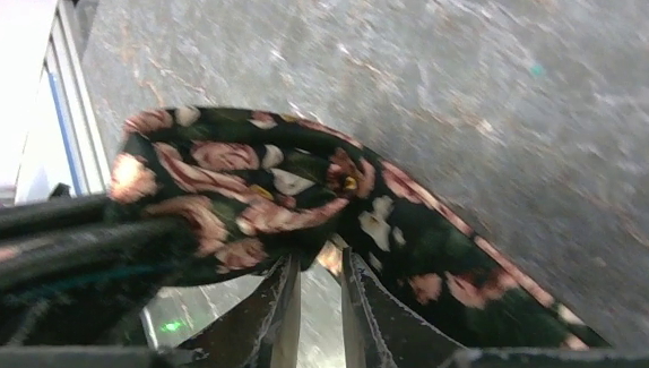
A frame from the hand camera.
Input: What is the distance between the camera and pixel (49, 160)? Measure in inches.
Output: 18.6 in.
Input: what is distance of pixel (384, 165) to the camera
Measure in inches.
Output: 5.8 in.
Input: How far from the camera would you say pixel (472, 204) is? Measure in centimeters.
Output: 13.2 cm.
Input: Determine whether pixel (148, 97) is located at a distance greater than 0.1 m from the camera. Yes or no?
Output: Yes.
